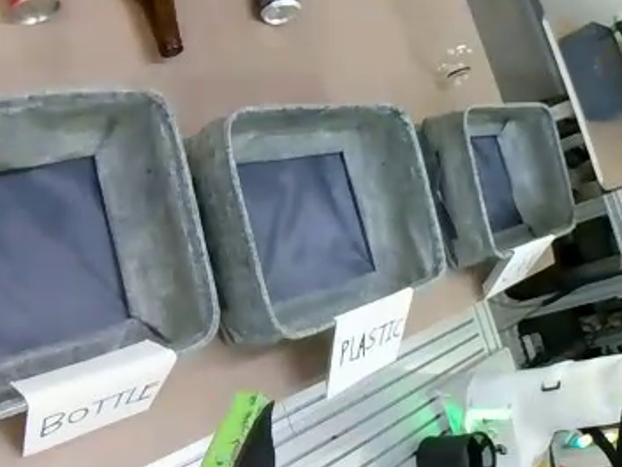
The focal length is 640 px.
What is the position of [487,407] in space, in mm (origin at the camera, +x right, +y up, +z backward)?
(334, -336, -1163)

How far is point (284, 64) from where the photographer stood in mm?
883

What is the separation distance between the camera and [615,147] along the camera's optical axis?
1.95m

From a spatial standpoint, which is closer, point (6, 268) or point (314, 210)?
point (6, 268)

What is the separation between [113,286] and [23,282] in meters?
0.09

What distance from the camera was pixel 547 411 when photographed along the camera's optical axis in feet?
3.44

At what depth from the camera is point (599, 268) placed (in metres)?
2.04

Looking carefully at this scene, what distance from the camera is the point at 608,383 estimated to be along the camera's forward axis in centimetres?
95.0

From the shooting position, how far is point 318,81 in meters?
0.92

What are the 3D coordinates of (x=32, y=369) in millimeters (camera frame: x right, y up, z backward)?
(-251, -117, -528)

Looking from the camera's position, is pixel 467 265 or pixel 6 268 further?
pixel 467 265

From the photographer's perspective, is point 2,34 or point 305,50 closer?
point 2,34

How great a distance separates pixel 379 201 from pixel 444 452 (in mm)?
470

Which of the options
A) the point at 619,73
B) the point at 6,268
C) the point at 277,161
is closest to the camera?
the point at 6,268

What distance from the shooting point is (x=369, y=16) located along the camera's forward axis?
1048mm

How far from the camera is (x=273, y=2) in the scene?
2.745ft

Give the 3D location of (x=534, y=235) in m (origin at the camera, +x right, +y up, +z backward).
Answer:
(0.422, -0.001, -1.159)

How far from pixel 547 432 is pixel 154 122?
894 mm

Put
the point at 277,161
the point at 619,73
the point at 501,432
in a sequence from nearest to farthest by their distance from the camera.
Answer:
the point at 277,161, the point at 501,432, the point at 619,73

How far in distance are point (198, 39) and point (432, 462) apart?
0.78m

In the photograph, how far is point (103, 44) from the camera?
2.297 feet

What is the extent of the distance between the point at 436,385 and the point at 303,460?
37.5 cm

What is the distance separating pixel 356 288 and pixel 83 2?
50.3cm
